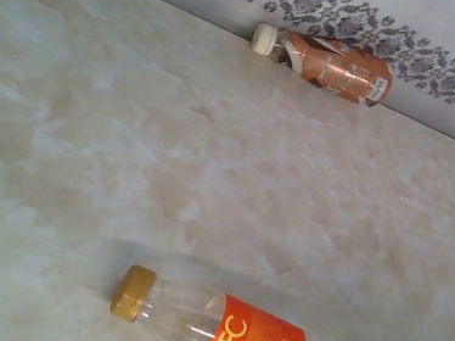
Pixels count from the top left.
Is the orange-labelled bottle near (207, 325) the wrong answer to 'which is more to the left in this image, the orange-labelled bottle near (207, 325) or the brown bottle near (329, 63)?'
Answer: No.
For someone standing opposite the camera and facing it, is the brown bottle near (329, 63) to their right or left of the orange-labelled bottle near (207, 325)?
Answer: Left.
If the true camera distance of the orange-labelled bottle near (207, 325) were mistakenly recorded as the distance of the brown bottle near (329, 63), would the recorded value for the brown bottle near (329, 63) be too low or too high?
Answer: Too low.
